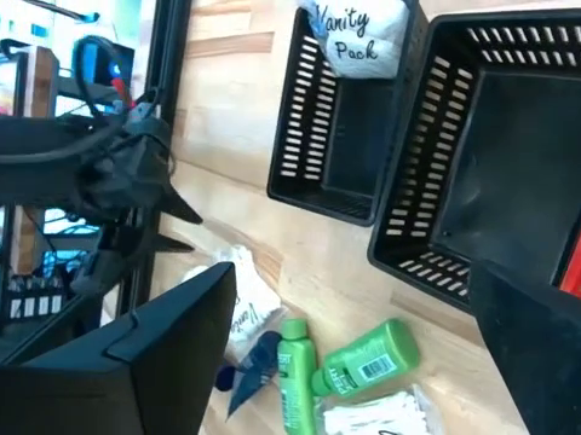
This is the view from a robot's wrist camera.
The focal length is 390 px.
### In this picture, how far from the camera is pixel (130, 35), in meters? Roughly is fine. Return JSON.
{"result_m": 2.86}

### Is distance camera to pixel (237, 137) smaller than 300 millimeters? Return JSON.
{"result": false}

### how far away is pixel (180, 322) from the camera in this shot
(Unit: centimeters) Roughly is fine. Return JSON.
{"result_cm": 7}

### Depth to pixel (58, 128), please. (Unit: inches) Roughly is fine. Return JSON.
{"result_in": 13}

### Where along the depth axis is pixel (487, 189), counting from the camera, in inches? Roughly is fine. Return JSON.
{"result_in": 10}

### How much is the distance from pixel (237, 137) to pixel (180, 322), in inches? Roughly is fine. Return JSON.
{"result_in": 16}

